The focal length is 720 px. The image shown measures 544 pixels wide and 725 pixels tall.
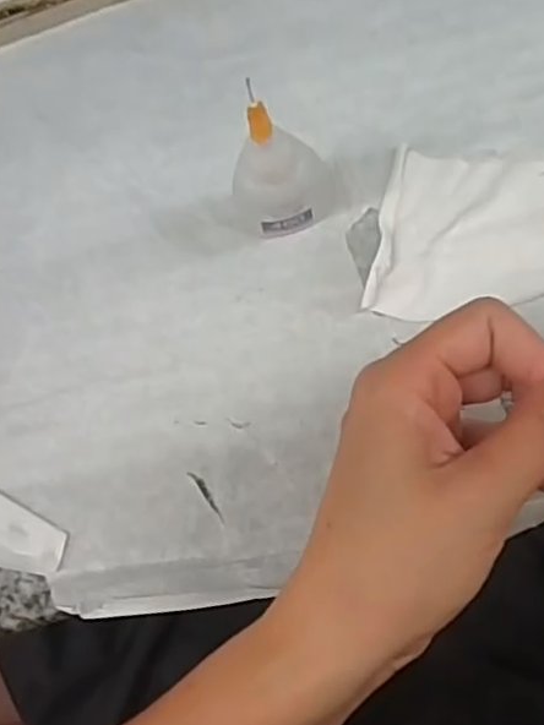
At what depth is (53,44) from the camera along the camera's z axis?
0.30m

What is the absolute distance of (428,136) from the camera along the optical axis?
0.894 feet

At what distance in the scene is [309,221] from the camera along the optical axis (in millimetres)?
267

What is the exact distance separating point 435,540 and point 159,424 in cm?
13.0

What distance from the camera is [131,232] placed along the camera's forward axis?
0.28 meters

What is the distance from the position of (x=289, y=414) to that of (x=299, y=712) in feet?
0.36

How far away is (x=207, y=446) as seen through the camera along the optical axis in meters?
0.27

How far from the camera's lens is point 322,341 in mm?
271

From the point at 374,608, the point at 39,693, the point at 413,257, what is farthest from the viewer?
the point at 39,693

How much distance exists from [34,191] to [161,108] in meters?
0.06

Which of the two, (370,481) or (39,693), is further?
(39,693)

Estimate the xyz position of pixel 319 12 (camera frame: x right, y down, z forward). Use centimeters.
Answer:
(1.8, -13.5, 28.0)

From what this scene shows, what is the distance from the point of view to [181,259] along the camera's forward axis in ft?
0.92

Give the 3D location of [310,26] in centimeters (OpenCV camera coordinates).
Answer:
(1.5, -13.0, 28.1)

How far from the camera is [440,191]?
26.7 centimetres

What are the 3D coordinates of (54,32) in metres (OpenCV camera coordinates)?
(-0.090, -0.136, 0.297)

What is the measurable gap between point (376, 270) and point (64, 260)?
0.13m

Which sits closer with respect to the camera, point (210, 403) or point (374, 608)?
point (374, 608)

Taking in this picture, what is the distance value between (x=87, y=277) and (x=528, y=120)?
0.18 m

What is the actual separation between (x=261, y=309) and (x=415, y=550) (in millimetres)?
123

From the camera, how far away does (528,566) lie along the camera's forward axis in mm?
368

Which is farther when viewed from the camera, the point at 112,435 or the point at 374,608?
the point at 112,435

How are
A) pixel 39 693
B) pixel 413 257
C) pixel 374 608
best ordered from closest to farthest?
pixel 374 608 < pixel 413 257 < pixel 39 693
